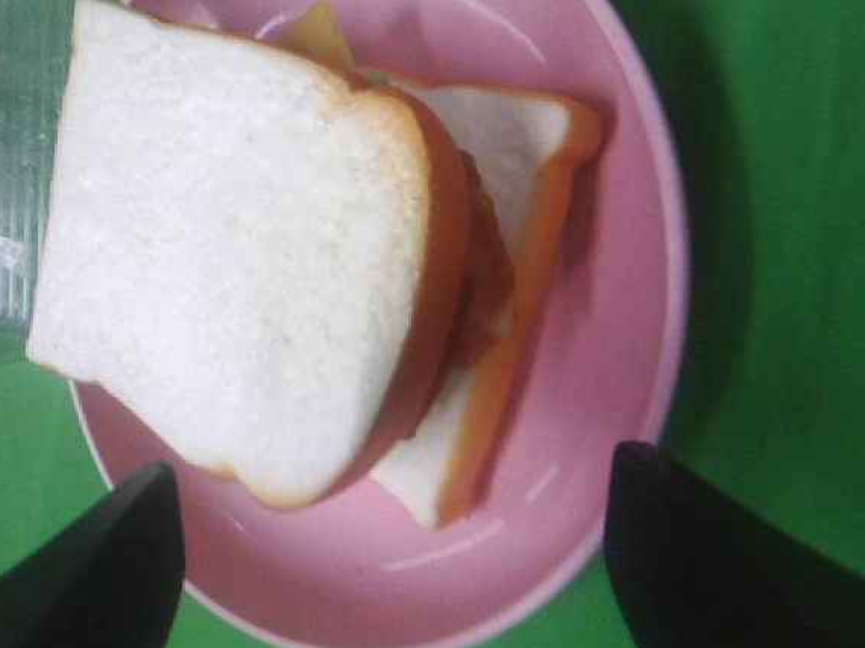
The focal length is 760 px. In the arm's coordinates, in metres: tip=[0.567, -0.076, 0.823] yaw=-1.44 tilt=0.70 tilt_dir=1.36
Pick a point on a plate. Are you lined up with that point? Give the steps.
Plate: pixel (340, 581)
Spot straight below the gripper: (570, 408)
Offset right in the picture ~ -0.061 m
Offset up in the picture ~ -0.060 m
Picture right, in the arm's axes = (cos(yaw), sin(yaw)) = (cos(-1.44), sin(-1.44)) = (0.130, -0.991)
Picture up, in the arm's axes = (-sin(yaw), cos(yaw)) = (0.991, 0.130)
Move = offset right * picture right + offset up * picture up = -0.061 * (0.130, -0.991) + (-0.060) * (0.991, 0.130) = (-0.067, 0.053) m
Goal = tip + move = (0.567, -0.076) + (-0.067, 0.053) = (0.500, -0.023) m
Distance to move = sqrt((-0.067)**2 + 0.053**2) = 0.085 m
Lined up (within 0.02 m)? 0.085 >= 0.02, so no
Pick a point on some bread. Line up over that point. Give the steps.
Bread: pixel (260, 231)
Spot straight below the gripper: (570, 408)
Offset right in the picture ~ -0.058 m
Offset up in the picture ~ 0.041 m
Picture right, in the arm's axes = (cos(yaw), sin(yaw)) = (cos(-1.44), sin(-1.44)) = (0.130, -0.991)
Picture up, in the arm's axes = (-sin(yaw), cos(yaw)) = (0.991, 0.130)
Move = offset right * picture right + offset up * picture up = -0.058 * (0.130, -0.991) + 0.041 * (0.991, 0.130) = (0.033, 0.063) m
Goal = tip + move = (0.567, -0.076) + (0.033, 0.063) = (0.600, -0.013) m
Distance to move = sqrt(0.033**2 + 0.063**2) = 0.071 m
Already lined up (within 0.02 m)? 0.071 >= 0.02, so no
